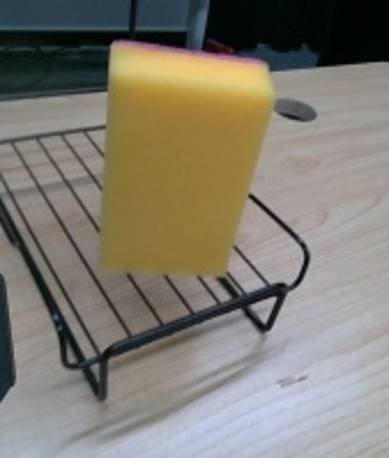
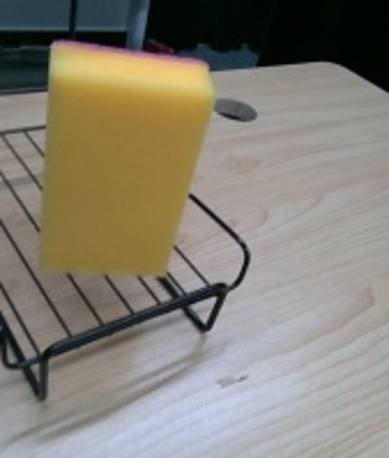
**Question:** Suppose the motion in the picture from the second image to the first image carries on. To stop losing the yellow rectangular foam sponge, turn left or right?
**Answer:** Right.

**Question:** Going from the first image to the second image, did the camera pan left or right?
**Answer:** Right.

